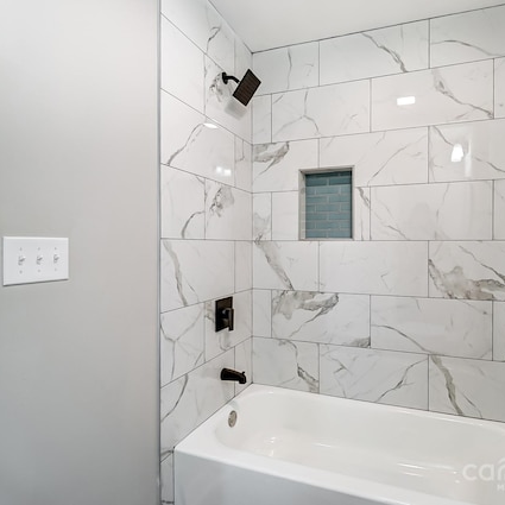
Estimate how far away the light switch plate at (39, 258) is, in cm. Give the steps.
Opposite edges: (2, 261), (69, 261)
Physical span: about 18.9 cm
Apparent span = 69 - 2 = 67 px
Focal length: about 330 px
Depth = focal length * physical span / apparent span = 330 * 18.9 / 67 = 93.1 cm
